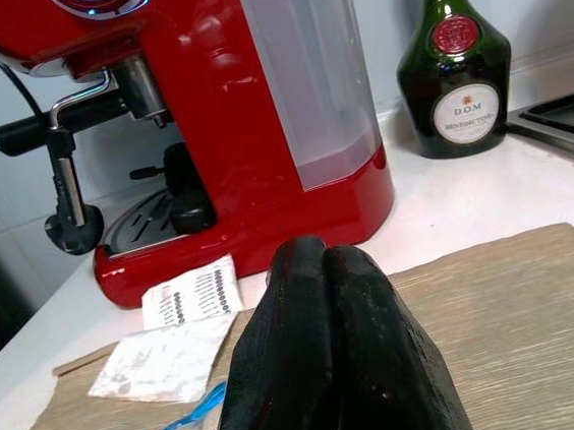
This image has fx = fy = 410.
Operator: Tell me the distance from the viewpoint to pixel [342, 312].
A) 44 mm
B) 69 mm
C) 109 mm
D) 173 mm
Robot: B) 69 mm
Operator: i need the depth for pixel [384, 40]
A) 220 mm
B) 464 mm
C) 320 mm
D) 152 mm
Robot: B) 464 mm
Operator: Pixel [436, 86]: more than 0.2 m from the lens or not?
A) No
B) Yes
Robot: B) Yes
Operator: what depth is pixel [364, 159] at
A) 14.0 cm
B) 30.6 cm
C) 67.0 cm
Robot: B) 30.6 cm
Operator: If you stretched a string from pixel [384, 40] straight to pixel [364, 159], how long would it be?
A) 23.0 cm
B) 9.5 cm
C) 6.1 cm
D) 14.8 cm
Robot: A) 23.0 cm
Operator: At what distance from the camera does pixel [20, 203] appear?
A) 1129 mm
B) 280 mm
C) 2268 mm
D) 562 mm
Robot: D) 562 mm
